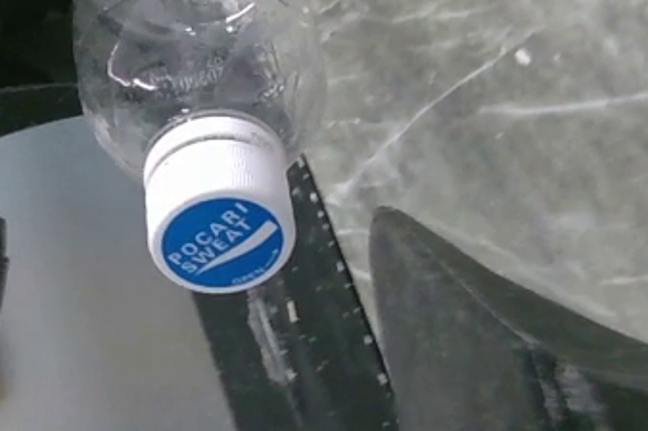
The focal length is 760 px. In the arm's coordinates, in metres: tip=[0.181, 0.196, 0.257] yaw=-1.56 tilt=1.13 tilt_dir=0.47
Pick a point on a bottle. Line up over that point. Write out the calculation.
Bottle: pixel (196, 41)
Going straight down, the gripper lands at: (186, 221)
Offset right in the picture ≈ -0.021 m
Offset up in the picture ≈ 0.042 m
Picture right, in the arm's axes = (cos(yaw), sin(yaw)) = (cos(-1.56), sin(-1.56)) = (0.011, -1.000)
Picture up, in the arm's axes = (-sin(yaw), cos(yaw)) = (1.000, 0.011)
Move = offset right × picture right + offset up × picture up = -0.021 × (0.011, -1.000) + 0.042 × (1.000, 0.011) = (0.042, 0.021) m
New position = tip + move = (0.181, 0.196) + (0.042, 0.021) = (0.223, 0.217) m
Distance to move = √(0.042² + 0.021²) = 0.047 m
Already lined up (within 0.02 m)? 0.047 ≥ 0.02, so no
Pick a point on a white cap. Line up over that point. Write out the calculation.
White cap: pixel (223, 232)
Going straight down, the gripper lands at: (186, 221)
Offset right in the picture ≈ 0.008 m
Offset up in the picture ≈ -0.001 m
Picture right, in the arm's axes = (cos(yaw), sin(yaw)) = (cos(-1.56), sin(-1.56)) = (0.011, -1.000)
Picture up, in the arm's axes = (-sin(yaw), cos(yaw)) = (1.000, 0.011)
Move = offset right × picture right + offset up × picture up = 0.008 × (0.011, -1.000) + (-0.001) × (1.000, 0.011) = (-0.001, -0.008) m
New position = tip + move = (0.181, 0.196) + (-0.001, -0.008) = (0.180, 0.188) m
Distance to move = √((-0.001)² + (-0.008)²) = 0.008 m
Already lined up (within 0.02 m)? 0.008 < 0.02, so yes
